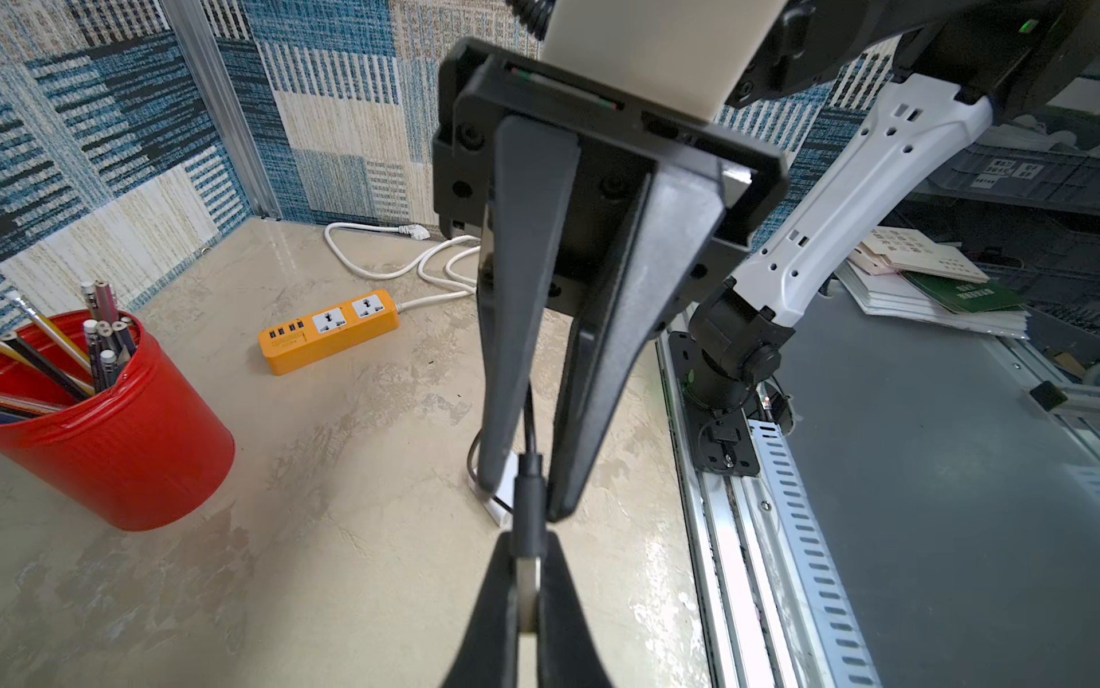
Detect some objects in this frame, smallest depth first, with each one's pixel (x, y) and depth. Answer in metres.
1. pencil: [105, 298], 0.284 m
2. red plastic bucket: [144, 452], 0.298 m
3. orange power strip: [288, 347], 0.456 m
4. green book: [957, 296], 0.605 m
5. paper stack: [886, 294], 0.609 m

